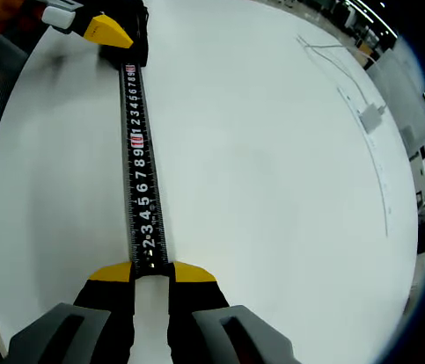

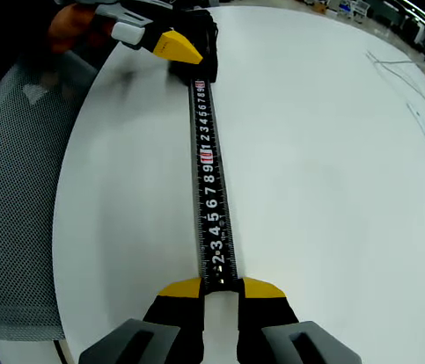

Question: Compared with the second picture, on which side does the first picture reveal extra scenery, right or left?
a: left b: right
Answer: b

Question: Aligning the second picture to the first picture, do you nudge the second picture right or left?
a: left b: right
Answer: a

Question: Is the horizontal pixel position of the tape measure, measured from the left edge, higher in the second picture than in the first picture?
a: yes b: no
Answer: a

